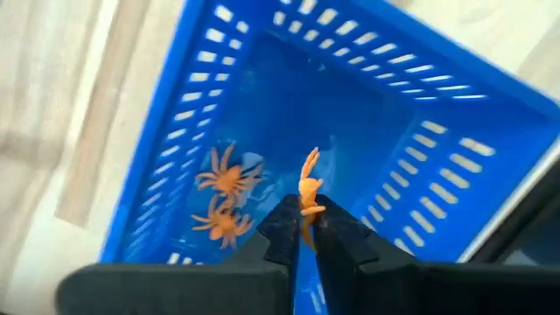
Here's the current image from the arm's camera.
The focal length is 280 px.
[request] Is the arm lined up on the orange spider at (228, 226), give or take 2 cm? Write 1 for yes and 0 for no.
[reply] 0
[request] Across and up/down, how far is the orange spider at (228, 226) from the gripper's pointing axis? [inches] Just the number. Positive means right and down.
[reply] [-1.5, 1.2]
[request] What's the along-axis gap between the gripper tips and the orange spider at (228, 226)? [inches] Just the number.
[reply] 1.4
